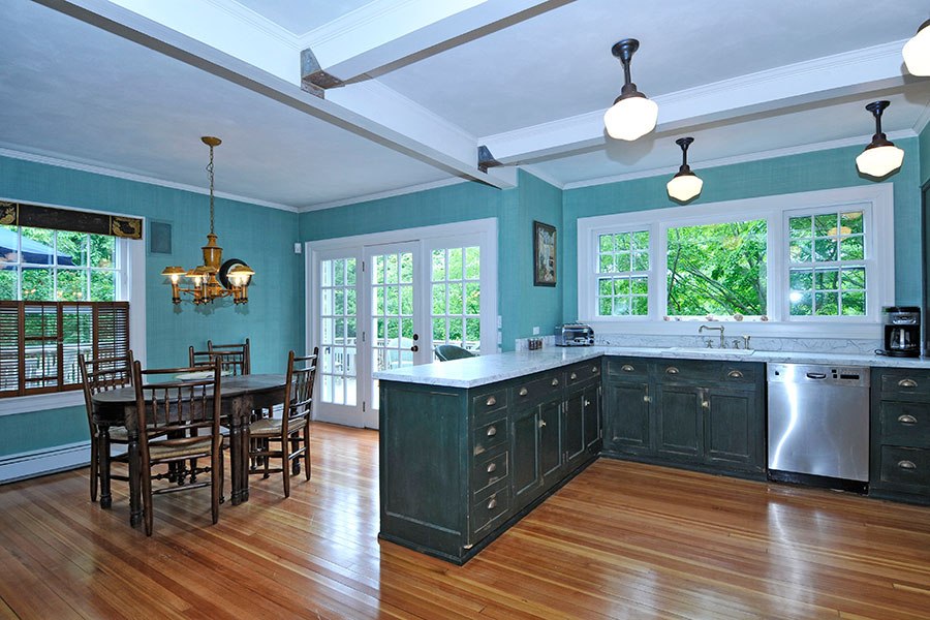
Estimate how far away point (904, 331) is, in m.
3.55
